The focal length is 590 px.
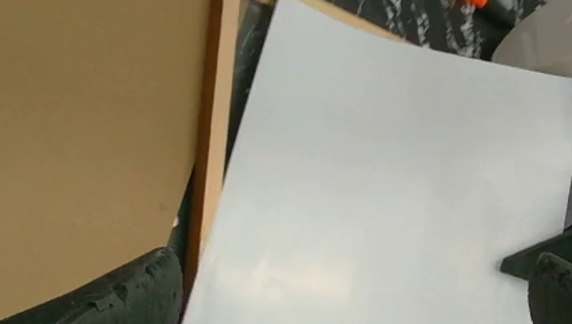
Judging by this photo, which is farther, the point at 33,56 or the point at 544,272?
the point at 33,56

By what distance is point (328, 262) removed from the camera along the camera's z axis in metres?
0.48

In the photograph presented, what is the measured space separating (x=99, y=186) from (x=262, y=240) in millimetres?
130

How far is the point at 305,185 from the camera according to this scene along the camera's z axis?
499 mm

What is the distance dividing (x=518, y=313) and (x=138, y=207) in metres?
0.33

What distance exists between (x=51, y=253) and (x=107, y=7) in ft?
0.60

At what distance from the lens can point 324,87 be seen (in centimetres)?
53.0

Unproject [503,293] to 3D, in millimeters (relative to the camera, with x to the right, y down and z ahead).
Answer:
(190, 115, 484)

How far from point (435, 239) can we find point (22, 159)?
320mm

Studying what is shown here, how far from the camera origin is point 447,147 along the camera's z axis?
0.52 m

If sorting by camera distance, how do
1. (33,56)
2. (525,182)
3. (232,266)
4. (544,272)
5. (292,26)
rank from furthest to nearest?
(292,26) > (525,182) > (232,266) > (33,56) > (544,272)

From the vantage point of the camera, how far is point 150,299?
0.13 meters

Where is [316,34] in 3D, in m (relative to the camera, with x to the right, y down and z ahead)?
(0.030, -0.117, 0.545)

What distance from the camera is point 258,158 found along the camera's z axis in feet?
1.63

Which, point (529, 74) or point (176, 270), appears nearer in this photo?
point (176, 270)

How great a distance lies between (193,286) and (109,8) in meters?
0.21

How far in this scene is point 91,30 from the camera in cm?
44.4

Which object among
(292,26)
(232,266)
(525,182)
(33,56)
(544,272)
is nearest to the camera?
(544,272)

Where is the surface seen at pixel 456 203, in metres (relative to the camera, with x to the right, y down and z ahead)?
(0.152, 0.036, 0.501)

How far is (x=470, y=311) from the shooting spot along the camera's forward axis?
1.577 feet

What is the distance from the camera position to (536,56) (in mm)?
654

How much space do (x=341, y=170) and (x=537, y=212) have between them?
179mm

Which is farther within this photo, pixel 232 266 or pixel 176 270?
pixel 232 266
